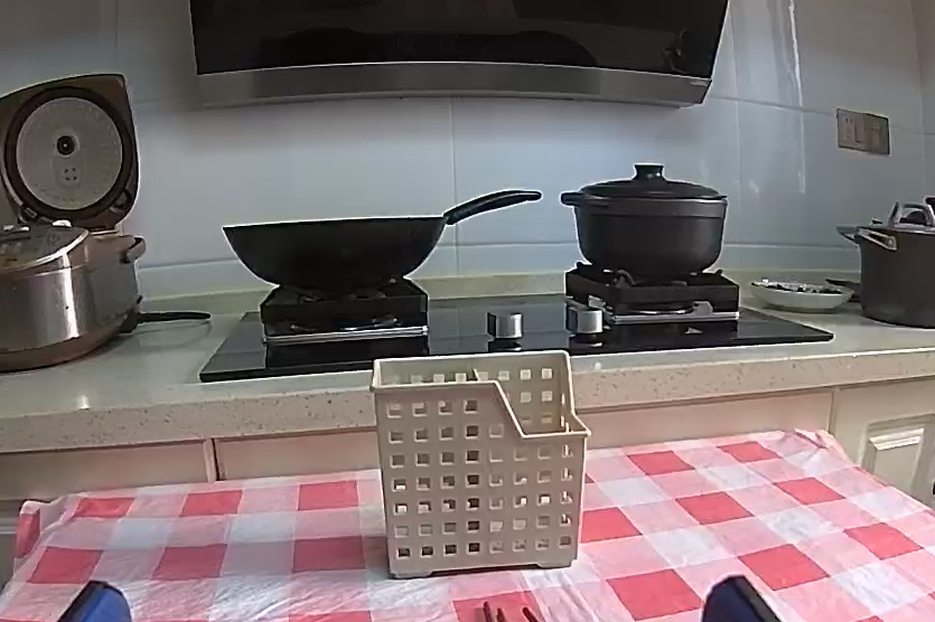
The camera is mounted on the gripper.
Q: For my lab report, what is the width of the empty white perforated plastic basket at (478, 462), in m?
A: ~0.143 metres.
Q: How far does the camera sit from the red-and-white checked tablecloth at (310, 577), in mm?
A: ~502 millimetres.
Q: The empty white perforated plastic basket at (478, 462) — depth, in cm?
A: ~47.2 centimetres.
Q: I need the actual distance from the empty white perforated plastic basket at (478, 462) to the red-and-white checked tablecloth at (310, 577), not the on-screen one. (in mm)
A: ~155 millimetres.
